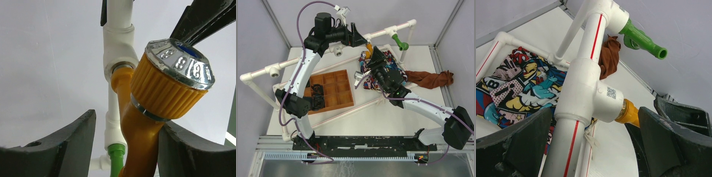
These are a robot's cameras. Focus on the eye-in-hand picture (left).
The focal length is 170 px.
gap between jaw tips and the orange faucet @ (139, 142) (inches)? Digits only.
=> 1.9
